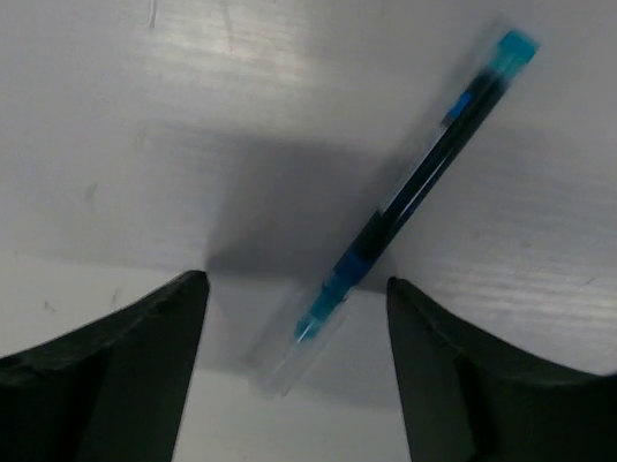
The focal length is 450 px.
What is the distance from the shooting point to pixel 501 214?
5.51 inches

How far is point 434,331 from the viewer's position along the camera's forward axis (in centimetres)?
9.5

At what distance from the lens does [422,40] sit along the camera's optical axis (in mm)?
124

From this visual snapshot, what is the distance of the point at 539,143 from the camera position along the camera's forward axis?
131 millimetres

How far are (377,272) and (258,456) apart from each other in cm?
9.8

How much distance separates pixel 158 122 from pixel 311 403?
116 mm

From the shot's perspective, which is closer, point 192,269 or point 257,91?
point 257,91

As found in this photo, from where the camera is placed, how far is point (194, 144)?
0.459 ft

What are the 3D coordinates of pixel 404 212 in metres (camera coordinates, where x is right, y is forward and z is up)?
(0.029, 0.138, 0.006)

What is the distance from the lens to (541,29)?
0.394ft

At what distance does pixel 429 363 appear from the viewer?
0.312ft

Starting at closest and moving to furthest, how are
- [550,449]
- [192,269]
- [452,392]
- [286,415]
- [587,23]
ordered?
[550,449] → [452,392] → [587,23] → [192,269] → [286,415]

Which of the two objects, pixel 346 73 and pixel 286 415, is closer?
pixel 346 73

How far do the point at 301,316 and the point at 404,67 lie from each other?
0.287 ft

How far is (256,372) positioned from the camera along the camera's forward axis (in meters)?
0.170

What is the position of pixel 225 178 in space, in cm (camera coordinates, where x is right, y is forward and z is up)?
(-2.6, 14.3, 1.7)

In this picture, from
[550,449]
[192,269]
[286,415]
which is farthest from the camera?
[286,415]

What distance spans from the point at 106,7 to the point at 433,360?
0.127 meters

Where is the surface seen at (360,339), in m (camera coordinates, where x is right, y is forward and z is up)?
(0.019, 0.161, -0.039)

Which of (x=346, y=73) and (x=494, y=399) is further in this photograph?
(x=346, y=73)

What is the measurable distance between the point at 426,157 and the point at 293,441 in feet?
0.409

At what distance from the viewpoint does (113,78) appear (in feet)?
0.441

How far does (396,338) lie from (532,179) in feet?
0.206
